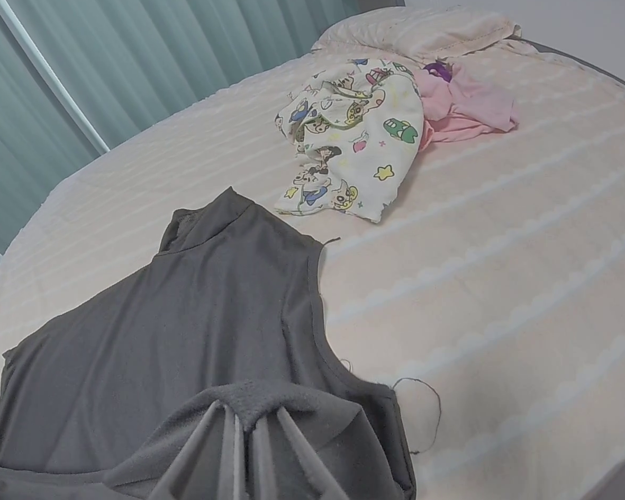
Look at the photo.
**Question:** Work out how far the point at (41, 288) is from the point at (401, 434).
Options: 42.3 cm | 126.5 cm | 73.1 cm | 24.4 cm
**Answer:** 73.1 cm

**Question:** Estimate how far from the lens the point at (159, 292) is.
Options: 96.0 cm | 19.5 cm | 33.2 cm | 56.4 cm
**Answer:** 33.2 cm

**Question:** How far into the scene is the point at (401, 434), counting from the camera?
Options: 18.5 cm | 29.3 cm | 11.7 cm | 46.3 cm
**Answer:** 18.5 cm

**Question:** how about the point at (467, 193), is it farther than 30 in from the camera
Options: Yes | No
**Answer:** No

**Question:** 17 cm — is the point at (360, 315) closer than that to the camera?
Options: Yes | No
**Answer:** No

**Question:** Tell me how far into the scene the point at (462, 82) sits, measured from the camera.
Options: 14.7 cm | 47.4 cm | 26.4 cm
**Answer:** 47.4 cm

